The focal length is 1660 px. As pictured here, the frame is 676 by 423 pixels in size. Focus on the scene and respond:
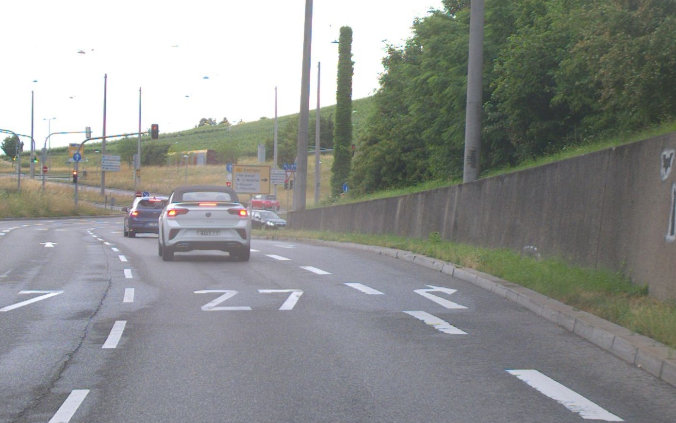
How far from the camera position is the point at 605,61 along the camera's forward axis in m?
28.5

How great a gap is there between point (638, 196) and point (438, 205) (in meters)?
19.7

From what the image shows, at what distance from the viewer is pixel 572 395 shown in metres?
11.9

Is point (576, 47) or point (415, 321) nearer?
point (415, 321)

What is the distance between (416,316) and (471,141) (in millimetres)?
23672

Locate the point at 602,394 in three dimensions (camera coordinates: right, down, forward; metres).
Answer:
(1.89, 1.30, 11.92)

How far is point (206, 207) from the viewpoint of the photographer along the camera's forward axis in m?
32.6

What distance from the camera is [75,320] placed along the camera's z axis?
17799 mm

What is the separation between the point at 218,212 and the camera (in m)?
32.6

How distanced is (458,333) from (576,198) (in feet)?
33.8

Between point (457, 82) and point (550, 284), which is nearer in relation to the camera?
point (550, 284)

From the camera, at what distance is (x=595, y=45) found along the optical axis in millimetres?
28480

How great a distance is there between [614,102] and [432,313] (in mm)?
14499

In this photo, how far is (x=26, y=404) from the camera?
11.2 meters

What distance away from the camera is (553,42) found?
33330 mm

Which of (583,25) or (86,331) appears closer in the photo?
(86,331)

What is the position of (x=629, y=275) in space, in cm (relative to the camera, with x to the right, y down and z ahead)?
(369, 80, 2110)

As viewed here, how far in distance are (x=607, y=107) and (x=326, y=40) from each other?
36.1 m

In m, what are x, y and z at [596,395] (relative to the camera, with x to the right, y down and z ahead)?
(1.85, 1.31, 11.94)

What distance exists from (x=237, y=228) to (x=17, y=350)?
58.5 feet

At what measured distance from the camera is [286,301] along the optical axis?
817 inches

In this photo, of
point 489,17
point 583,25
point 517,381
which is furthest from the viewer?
point 489,17

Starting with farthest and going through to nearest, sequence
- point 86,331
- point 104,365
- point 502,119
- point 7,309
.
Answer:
point 502,119
point 7,309
point 86,331
point 104,365
